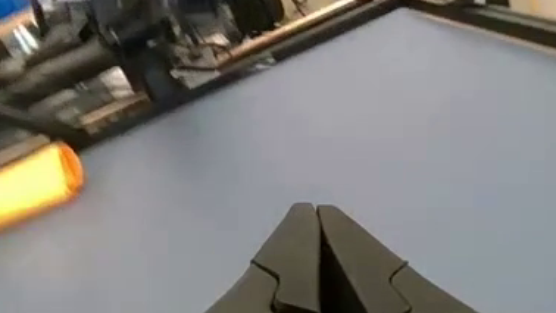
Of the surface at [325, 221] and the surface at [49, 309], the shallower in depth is the surface at [325, 221].
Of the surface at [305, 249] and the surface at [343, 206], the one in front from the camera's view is the surface at [305, 249].
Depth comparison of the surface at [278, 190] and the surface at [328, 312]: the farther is the surface at [278, 190].
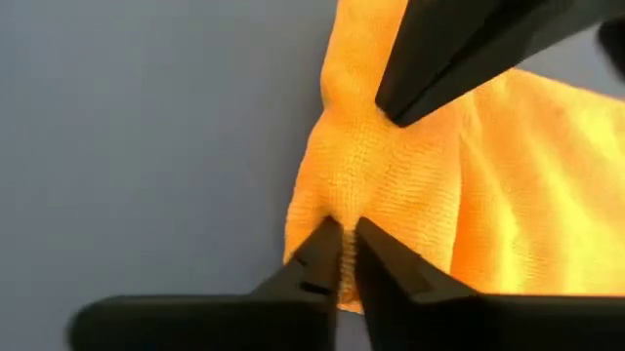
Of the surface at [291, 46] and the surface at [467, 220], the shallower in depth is the surface at [467, 220].
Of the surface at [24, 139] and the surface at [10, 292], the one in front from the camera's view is the surface at [10, 292].
